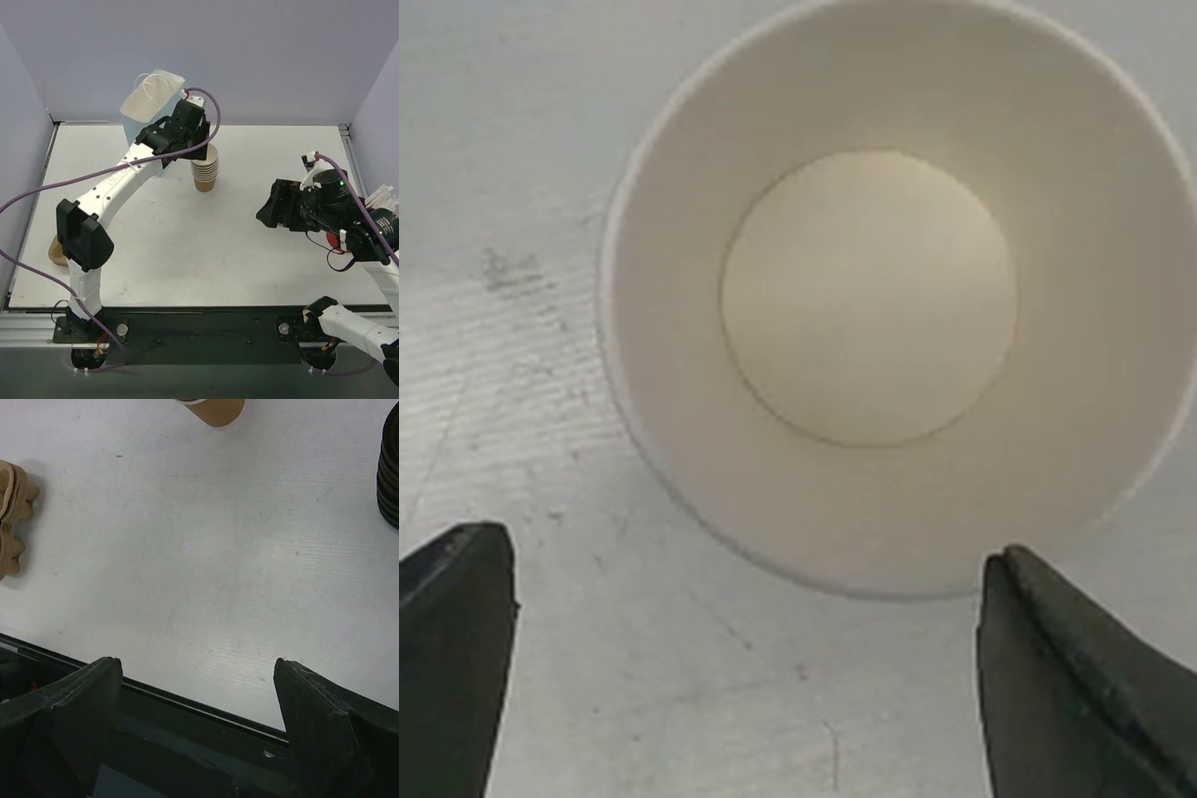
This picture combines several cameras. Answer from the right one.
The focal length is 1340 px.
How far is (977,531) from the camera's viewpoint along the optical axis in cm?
22.2

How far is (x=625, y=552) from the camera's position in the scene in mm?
372

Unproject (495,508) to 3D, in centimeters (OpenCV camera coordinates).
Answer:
(-8.4, 3.0, 37.0)

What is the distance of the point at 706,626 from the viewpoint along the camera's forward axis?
0.374 meters

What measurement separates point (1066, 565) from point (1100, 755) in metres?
0.295

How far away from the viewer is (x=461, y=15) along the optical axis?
0.366 m

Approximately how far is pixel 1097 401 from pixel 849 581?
59 millimetres

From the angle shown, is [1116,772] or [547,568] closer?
[1116,772]

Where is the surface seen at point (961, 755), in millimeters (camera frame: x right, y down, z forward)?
(46, 101, 379)

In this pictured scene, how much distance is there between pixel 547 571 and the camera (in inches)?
14.60

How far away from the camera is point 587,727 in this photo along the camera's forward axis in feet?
1.221

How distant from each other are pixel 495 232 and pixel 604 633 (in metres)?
0.115

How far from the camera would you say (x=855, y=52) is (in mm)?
217

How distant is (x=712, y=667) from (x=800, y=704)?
0.027 metres

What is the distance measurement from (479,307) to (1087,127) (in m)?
0.204

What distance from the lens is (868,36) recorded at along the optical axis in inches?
8.34

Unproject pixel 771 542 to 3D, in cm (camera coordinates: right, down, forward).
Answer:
(-0.4, 2.2, 20.3)

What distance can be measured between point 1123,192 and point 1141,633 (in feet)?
0.641

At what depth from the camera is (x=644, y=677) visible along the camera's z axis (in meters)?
0.373
